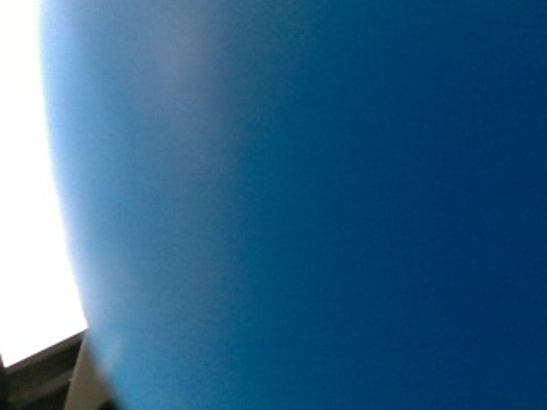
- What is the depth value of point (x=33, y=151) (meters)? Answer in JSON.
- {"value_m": 0.215}
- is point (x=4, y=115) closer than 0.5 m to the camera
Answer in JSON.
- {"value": true}
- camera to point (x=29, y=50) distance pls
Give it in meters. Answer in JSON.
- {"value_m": 0.266}
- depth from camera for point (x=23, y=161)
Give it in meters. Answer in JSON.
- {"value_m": 0.211}
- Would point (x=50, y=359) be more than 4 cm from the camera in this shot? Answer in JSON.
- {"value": true}
